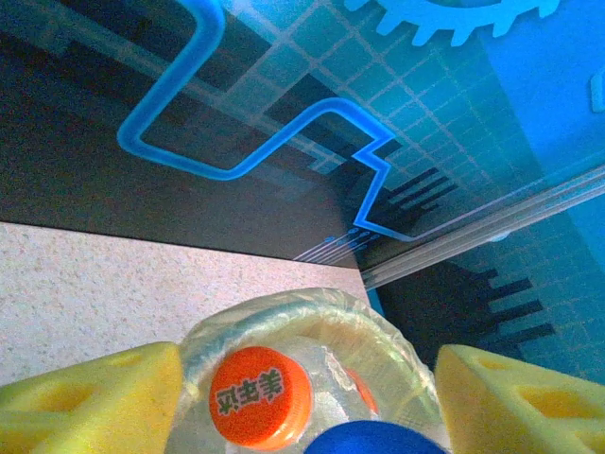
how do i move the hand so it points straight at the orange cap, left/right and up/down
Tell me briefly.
Roughly 1.4 cm left and 2.8 cm down.
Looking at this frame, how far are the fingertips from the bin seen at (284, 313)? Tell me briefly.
It measures 6.6 cm.
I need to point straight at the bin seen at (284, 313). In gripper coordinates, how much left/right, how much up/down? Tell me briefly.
It's 1.0 cm left and 3.2 cm down.
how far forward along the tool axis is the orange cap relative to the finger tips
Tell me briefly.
0.7 cm or so.
